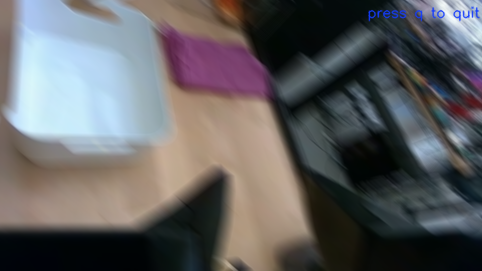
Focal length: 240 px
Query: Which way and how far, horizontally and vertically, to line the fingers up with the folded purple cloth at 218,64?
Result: 5.8cm to the left and 2.0cm up
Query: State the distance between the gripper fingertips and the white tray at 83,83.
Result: 31.8cm
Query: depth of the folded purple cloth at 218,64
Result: 49.6cm
